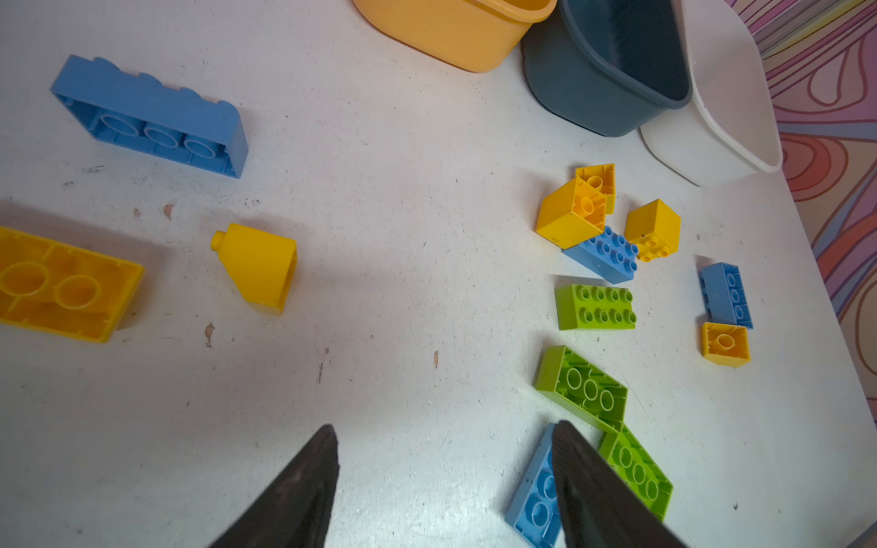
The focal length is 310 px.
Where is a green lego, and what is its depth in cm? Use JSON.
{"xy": [622, 451], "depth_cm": 23.1}
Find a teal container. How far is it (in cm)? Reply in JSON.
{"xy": [598, 84], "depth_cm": 25.8}
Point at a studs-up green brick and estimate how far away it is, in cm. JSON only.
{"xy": [592, 307], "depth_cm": 23.7}
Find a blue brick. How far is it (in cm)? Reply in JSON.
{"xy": [138, 115], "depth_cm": 13.6}
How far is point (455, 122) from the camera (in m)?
0.251
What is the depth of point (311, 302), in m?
0.175
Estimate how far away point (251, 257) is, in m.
0.140
